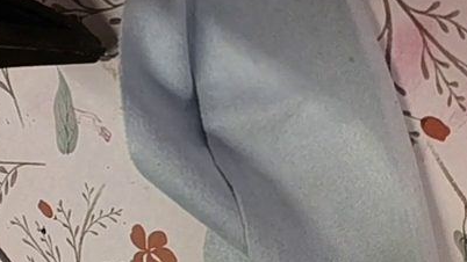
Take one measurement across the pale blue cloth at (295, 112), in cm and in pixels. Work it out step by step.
True size ≈ 7.5 cm
Edge pixels: (134, 160), (391, 84)
Size in pixels = √((391 − 134)² + (160 − 84)²) = 268 px
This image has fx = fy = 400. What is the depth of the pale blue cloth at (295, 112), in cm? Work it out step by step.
Depth = focal length × true size / size in pixels = 400 × 7.5 / 268 = 11.2 cm
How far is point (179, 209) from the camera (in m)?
0.119
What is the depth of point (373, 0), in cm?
10.0
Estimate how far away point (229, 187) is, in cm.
10.7
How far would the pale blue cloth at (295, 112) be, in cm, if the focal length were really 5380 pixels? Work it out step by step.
Depth = focal length × true size / size in pixels = 5380 × 7.5 / 268 = 150.6 cm
